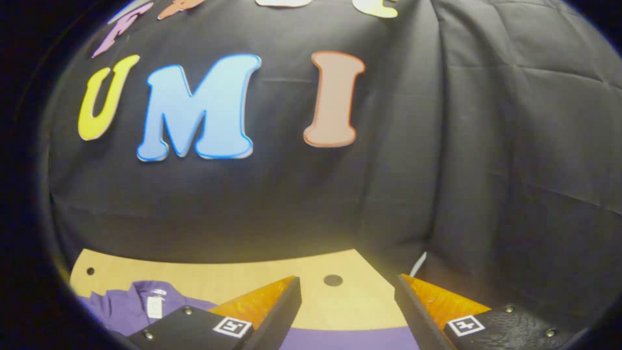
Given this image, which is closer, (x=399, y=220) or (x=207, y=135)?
(x=207, y=135)

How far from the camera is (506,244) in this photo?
1.878 feet

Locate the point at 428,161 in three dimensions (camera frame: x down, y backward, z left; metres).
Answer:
(-0.087, -0.955, -0.600)

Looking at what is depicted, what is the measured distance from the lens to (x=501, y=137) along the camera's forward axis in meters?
0.621

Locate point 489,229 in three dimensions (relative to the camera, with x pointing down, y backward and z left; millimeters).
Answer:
(285, -672, -811)

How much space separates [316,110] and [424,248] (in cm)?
101.7

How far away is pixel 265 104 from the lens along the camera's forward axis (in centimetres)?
67.8

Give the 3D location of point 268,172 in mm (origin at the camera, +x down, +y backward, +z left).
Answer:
(-11, -738, 152)

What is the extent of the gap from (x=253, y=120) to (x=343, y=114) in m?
0.362

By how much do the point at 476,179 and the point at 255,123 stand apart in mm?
985

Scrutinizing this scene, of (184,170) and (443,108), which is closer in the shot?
(184,170)

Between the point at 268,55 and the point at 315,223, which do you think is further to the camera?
the point at 315,223

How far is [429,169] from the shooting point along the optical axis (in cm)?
96.4

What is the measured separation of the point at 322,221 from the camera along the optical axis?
0.882 m

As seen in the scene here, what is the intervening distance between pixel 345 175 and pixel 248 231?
0.487 metres

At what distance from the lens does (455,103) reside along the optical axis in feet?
2.630

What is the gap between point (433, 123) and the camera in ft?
2.957

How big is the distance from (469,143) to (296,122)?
794 millimetres

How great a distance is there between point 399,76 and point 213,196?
3.408ft

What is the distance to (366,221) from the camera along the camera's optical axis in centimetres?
98.9

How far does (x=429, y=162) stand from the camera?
0.956 metres
